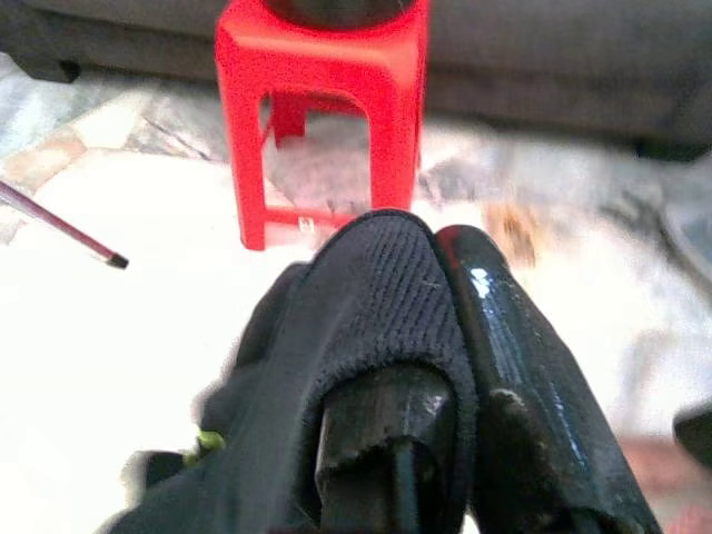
Would the spot at pixel [537, 168] be farther from the viewpoint than the spot at pixel [603, 59]?
yes

What's the camera's distance to the spot at pixel [651, 381] in m? No need to be exact.
0.79m

Distance between the spot at pixel [348, 184] and the spot at pixel [30, 458] please
Measure in m. No need to be exact.
0.74m

Give the depth of the spot at pixel [154, 148] relative to the camera. Measure in m. No need to be exact.
1.04m

